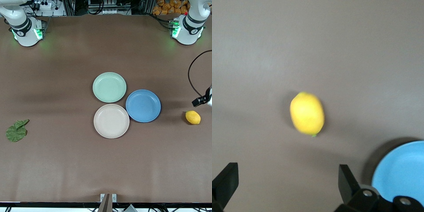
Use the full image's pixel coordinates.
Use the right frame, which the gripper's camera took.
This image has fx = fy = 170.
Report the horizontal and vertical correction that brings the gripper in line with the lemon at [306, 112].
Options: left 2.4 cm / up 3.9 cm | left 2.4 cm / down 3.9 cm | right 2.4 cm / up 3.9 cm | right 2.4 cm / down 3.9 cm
right 2.4 cm / up 3.9 cm
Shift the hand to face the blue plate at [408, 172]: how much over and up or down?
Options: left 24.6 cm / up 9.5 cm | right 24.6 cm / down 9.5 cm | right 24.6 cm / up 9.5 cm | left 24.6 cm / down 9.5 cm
right 24.6 cm / down 9.5 cm
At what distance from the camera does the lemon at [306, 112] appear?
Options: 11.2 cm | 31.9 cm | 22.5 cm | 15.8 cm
31.9 cm
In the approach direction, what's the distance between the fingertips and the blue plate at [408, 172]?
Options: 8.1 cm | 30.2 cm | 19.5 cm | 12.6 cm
19.5 cm
